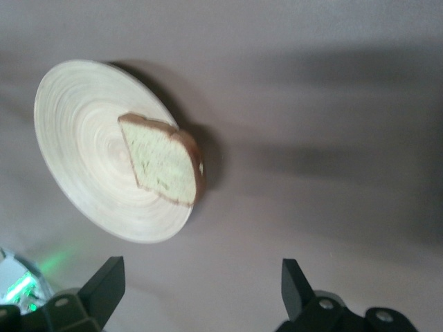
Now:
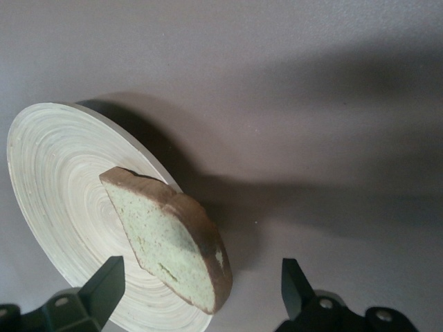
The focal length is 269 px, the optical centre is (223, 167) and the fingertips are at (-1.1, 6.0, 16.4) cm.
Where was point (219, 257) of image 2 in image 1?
[201, 169]
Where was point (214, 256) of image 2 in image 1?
[198, 168]
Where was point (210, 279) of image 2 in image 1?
[194, 180]
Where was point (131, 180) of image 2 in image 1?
[144, 121]
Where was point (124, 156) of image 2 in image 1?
[138, 105]
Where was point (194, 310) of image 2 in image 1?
[177, 210]
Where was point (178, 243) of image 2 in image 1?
[176, 160]
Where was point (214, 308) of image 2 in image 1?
[194, 200]
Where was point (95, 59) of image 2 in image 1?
[120, 33]
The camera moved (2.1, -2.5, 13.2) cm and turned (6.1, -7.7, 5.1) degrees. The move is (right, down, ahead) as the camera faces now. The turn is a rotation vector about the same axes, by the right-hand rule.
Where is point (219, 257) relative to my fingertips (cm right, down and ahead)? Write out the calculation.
Same point in image 1: (201, 169)
Lens distortion: small
Corrected for the turn = (201, 169) rotated by (-6.1, 7.7, -5.1) degrees = (239, 198)
Parallax in y = 198 − 257 = -59 px
Pixels from centre = 198 − 167 = 31 px
Depth = (focal length × move down − pixels from centre × move ahead) / parallax = (269 × (-2.5) − 31 × 13.2) / (-59) = (-672.5 − 409.2) / (-59) = -1081.7 / (-59) = 18.3 cm
Right of the camera = (x − centre x) × depth / focal length = (219 − 223) × 18.3 / 269 = -0.3 cm
Down from the camera = (y − centre y) × depth / focal length = (257 − 167) × 18.3 / 269 = 6.1 cm
Offset = (right, down, depth) − fingertips = (-0.3, 6.1, 18.3) − (-1.1, 6.0, 16.4) = (0.8, 0.1, 1.9) cm
If I closed now, would that point be between the fingertips? no
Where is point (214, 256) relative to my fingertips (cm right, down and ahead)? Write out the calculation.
Same point in image 1: (198, 168)
Lens distortion: small
Corrected for the turn = (198, 168) rotated by (-6.1, 7.7, -5.1) degrees = (236, 197)
Parallax in y = 197 − 256 = -59 px
Pixels from centre = 197 − 167 = 30 px
Depth = (focal length × move down − pixels from centre × move ahead) / parallax = (269 × (-2.5) − 30 × 13.2) / (-59) = (-672.5 − 396) / (-59) = -1068.5 / (-59) = 18.1 cm
Right of the camera = (x − centre x) × depth / focal length = (214 − 223) × 18.1 / 269 = -0.6 cm
Down from the camera = (y − centre y) × depth / focal length = (256 − 167) × 18.1 / 269 = 6.0 cm
Offset = (right, down, depth) − fingertips = (-0.6, 6.0, 18.1) − (-1.1, 6.0, 16.4) = (0.5, 0.0, 1.7) cm
If I closed now, would that point be between the fingertips? no
